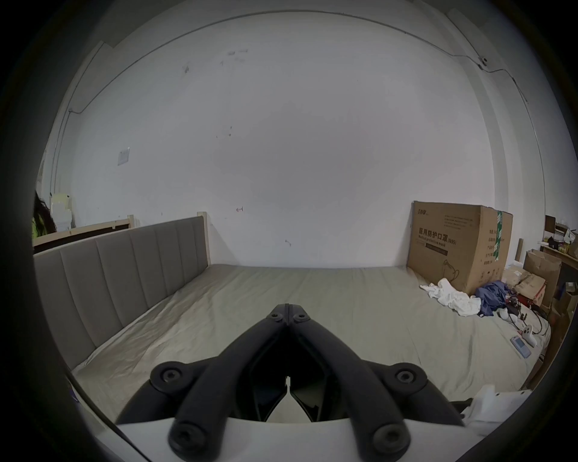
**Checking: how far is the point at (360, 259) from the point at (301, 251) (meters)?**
Somewhere around 0.425 m.

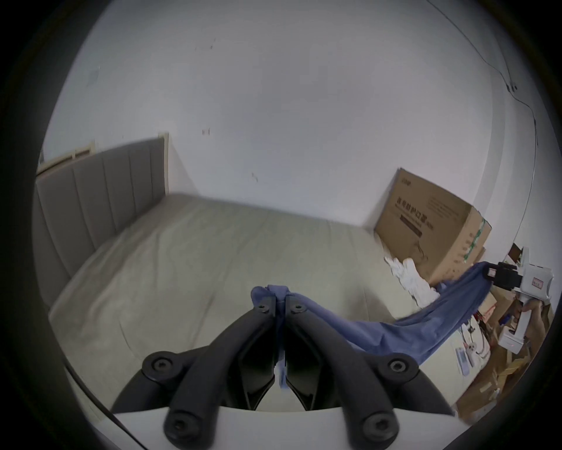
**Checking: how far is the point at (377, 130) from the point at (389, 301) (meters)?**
Somewhere around 0.931 m.

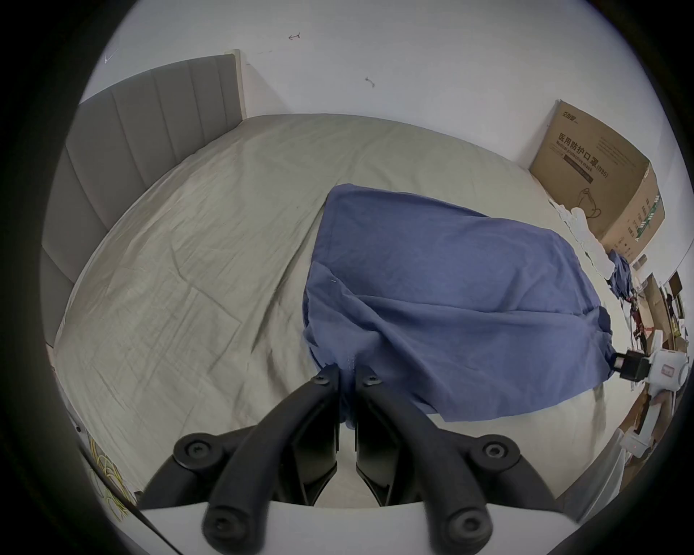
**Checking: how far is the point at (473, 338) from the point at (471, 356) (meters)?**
Somewhere around 0.021 m.

